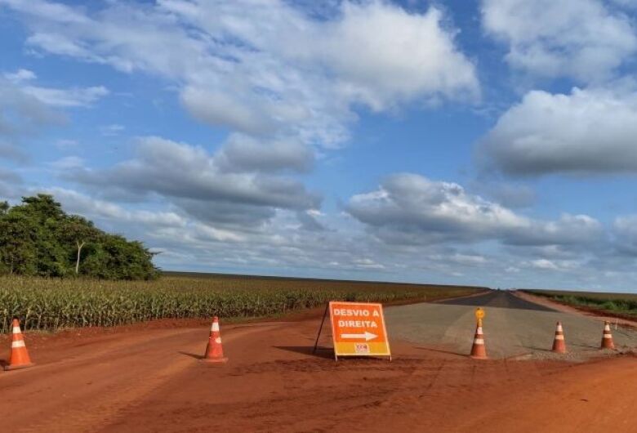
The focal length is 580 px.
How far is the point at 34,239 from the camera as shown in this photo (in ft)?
140

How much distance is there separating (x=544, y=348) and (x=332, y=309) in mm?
7083

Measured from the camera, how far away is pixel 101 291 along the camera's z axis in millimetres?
24297

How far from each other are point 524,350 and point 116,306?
15.3 metres

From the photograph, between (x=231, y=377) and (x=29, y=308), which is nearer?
(x=231, y=377)

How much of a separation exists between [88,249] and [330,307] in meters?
39.6

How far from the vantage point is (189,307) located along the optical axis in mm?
27797

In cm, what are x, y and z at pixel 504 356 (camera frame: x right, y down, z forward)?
(441, 333, 1369)

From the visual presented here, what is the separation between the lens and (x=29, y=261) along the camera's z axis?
40969 mm

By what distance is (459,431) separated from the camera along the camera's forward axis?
21.5ft

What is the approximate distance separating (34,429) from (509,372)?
27.2 ft

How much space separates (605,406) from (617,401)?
54cm

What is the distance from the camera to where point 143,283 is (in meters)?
38.7

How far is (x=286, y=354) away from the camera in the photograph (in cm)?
1281

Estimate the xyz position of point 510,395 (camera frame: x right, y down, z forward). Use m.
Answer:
(2.93, 2.72, 8.79)

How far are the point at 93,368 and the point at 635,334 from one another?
2123cm

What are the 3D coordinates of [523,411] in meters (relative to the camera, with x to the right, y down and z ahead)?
(2.73, 2.60, 7.68)

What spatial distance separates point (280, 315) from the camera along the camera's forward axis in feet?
109

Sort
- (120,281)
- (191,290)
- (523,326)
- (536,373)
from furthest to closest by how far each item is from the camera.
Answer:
(120,281) → (191,290) → (523,326) → (536,373)

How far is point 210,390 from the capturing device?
860cm

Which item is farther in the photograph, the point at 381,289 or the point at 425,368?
the point at 381,289

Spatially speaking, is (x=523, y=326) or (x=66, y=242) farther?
(x=66, y=242)

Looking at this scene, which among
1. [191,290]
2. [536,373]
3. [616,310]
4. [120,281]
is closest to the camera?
[536,373]
